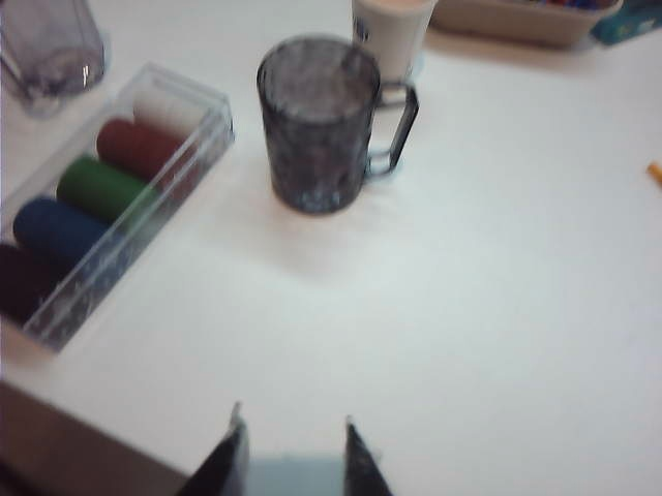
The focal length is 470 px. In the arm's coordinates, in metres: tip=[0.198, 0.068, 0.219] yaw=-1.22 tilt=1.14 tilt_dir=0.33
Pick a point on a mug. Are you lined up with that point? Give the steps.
Mug: pixel (323, 90)
Where the gripper would land, going straight down: below the image
Offset right in the image ≈ -0.002 m
Offset up in the image ≈ 0.264 m
Image right, in the arm's axes = (cos(yaw), sin(yaw)) = (cos(-1.22), sin(-1.22)) = (0.344, -0.939)
Image up, in the arm's axes = (-sin(yaw), cos(yaw)) = (0.939, 0.344)
Move = offset right × image right + offset up × image up = -0.002 × (0.344, -0.939) + 0.264 × (0.939, 0.344) = (0.247, 0.093) m
Target = tip + move = (0.198, 0.068) + (0.247, 0.093) = (0.445, 0.161) m
Distance to move = √(0.247² + 0.093²) = 0.264 m
Lined up (within 0.02 m)? 0.264 ≥ 0.02, so no
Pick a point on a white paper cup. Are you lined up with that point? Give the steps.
White paper cup: pixel (389, 26)
Where the gripper would land, going straight down: below the image
Offset right in the image ≈ 0.045 m
Offset up in the image ≈ 0.313 m
Image right, in the arm's axes = (cos(yaw), sin(yaw)) = (cos(-1.22), sin(-1.22)) = (0.344, -0.939)
Image up, in the arm's axes = (-sin(yaw), cos(yaw)) = (0.939, 0.344)
Move = offset right × image right + offset up × image up = 0.045 × (0.344, -0.939) + 0.313 × (0.939, 0.344) = (0.309, 0.065) m
Target = tip + move = (0.198, 0.068) + (0.309, 0.065) = (0.507, 0.133) m
Distance to move = √(0.309² + 0.065²) = 0.316 m
Lined up (within 0.02 m)? 0.316 ≥ 0.02, so no
